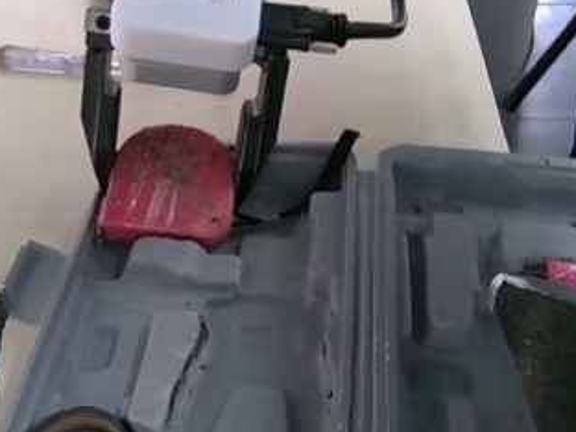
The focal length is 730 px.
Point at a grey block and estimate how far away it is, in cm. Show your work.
Position in the image: (176, 348)
Edges: (138, 371), (191, 386)
Size in pixels = √((191 − 138)² + (386 − 371)²) = 55 px
True size ≈ 2.1 cm
Depth = focal length × true size ÷ size in pixels = 730 × 2.1 ÷ 55 = 27.9 cm
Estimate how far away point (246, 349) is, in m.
0.282
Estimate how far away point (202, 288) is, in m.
0.305
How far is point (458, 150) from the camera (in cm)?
33.6
